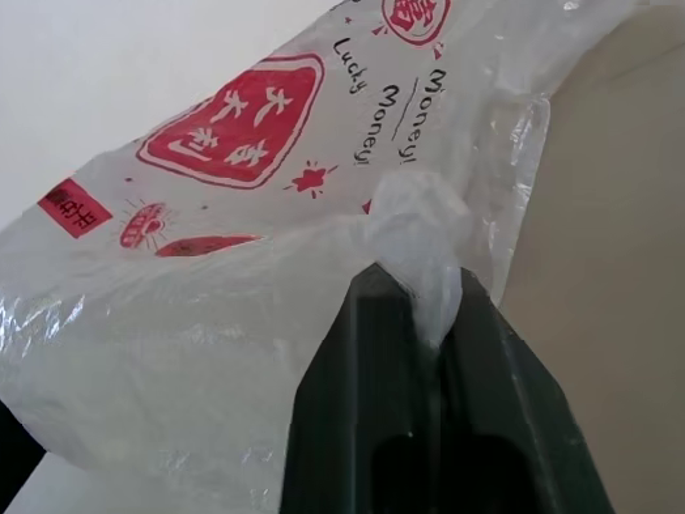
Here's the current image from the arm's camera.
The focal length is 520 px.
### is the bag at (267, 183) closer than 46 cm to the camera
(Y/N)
Y

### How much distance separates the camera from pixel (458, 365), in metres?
0.065 m

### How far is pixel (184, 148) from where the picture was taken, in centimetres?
25.8 cm

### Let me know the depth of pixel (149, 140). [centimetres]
26.5 cm

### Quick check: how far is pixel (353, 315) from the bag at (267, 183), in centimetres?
16.4 cm

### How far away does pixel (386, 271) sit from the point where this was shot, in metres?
0.079 m

